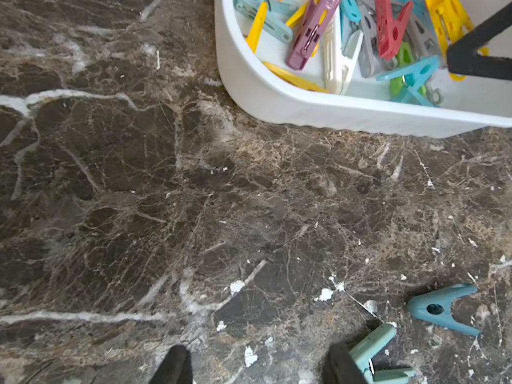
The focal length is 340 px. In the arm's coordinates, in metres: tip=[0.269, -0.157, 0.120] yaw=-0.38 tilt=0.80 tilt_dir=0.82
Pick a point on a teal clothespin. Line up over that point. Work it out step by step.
Teal clothespin: at (375, 344)
Where the gripper would land: (190, 317)
Gap right in the picture ≈ 0.118 m
Gap up in the picture ≈ -0.018 m
Picture right, in the arm's axes = (cos(yaw), sin(yaw)) = (cos(-0.38), sin(-0.38)) = (0.929, -0.371)
Picture up, in the arm's axes = (-sin(yaw), cos(yaw)) = (0.371, 0.929)
Move = gap right * picture right + gap up * picture up = 0.118 * (0.929, -0.371) + (-0.018) * (0.371, 0.929) = (0.103, -0.060) m
New position = tip + move = (0.269, -0.157) + (0.103, -0.060) = (0.372, -0.217) m
Length of the move = sqrt(0.103^2 + (-0.060)^2) = 0.119 m
Lined up before the move (within 0.02 m)? 0.119 >= 0.02, so no
